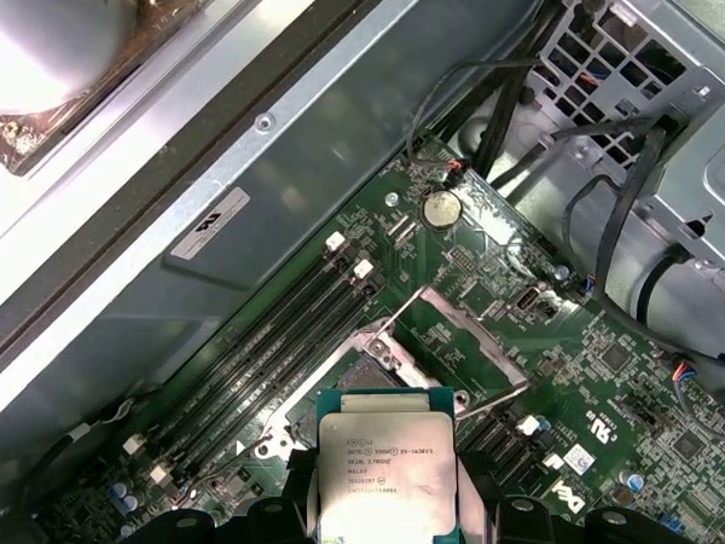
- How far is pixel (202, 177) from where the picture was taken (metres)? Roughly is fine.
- 0.12 m
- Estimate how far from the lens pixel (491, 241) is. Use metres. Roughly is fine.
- 0.26 m
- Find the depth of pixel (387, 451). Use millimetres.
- 148 mm
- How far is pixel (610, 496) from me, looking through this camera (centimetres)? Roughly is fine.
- 25 cm
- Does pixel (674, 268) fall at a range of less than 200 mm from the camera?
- no
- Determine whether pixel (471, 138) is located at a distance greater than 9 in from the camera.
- yes
